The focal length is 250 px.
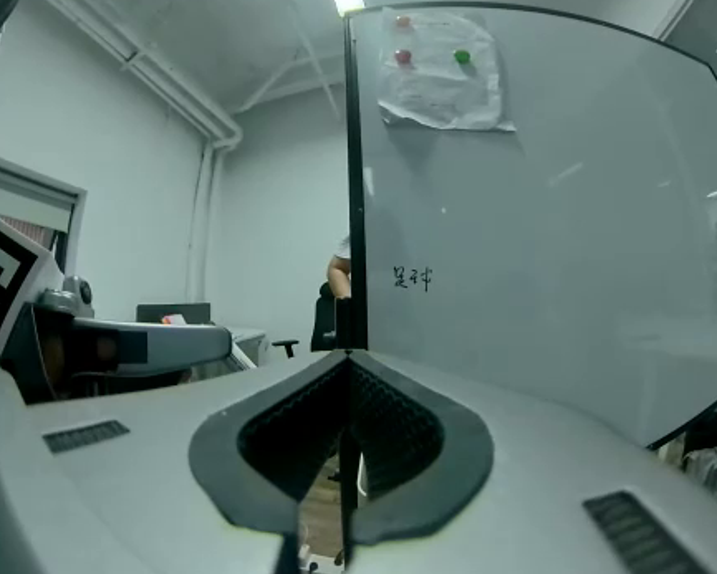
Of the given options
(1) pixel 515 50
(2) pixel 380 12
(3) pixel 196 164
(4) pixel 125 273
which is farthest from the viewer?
(3) pixel 196 164

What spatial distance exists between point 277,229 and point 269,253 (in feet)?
0.858

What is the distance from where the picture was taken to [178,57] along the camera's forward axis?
151.6 centimetres

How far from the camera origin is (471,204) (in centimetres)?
30.6

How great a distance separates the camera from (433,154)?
12.23 inches

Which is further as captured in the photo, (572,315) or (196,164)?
(196,164)

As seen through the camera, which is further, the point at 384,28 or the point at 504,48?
the point at 384,28

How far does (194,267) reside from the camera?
232.0 centimetres

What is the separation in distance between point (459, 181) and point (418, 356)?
237 millimetres

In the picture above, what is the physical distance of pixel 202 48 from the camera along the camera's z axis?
151.5 cm

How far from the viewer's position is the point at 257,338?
7.654 feet

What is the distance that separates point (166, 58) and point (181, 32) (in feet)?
1.700

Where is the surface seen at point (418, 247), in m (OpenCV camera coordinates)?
(0.077, -0.050, 0.317)

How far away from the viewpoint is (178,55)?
1494mm

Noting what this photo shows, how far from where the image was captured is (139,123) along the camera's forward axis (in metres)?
1.445

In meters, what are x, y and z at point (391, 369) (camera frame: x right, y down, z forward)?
(0.013, 0.032, 0.098)

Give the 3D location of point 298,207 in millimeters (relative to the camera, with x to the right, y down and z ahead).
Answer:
(-587, -767, 2333)

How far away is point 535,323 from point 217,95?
3.463 meters

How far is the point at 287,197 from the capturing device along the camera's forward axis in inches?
92.66

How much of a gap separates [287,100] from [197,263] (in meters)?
2.134

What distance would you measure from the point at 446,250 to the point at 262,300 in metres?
2.364

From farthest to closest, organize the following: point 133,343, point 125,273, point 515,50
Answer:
1. point 125,273
2. point 515,50
3. point 133,343

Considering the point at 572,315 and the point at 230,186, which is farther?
the point at 230,186
